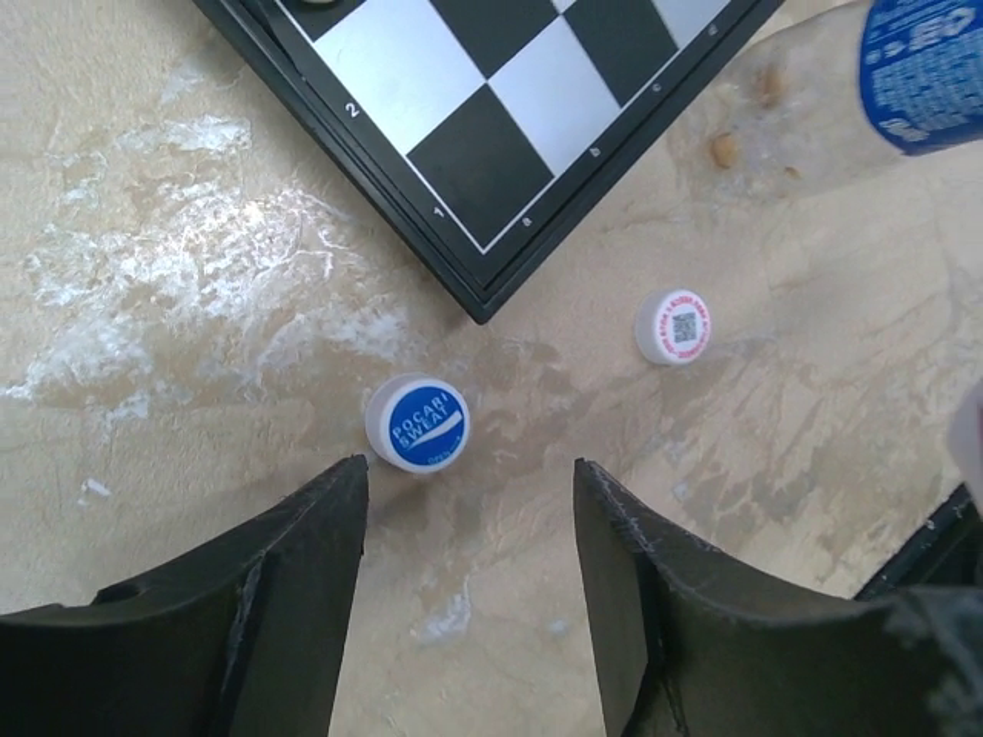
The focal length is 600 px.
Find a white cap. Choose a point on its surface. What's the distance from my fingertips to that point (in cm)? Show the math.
Where the fingertips would meet: pixel (468, 472), depth ≈ 14.8 cm
White cap: pixel (673, 326), depth ≈ 22.8 cm
Forward = object depth − fingertip depth = 22.8 − 14.8 = 8.0 cm
Right of the fingertips ≈ 7.4 cm
Down from the fingertips ≈ -4.2 cm
Total distance = √(forward² + right² + down²) = √(8.0² + 7.4² + (-4.2)²) = 11.7 cm
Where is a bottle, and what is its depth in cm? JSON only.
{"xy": [865, 85], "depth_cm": 18.2}
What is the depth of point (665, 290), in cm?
23.4
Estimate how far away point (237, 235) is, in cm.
16.7
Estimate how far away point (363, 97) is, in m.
0.160
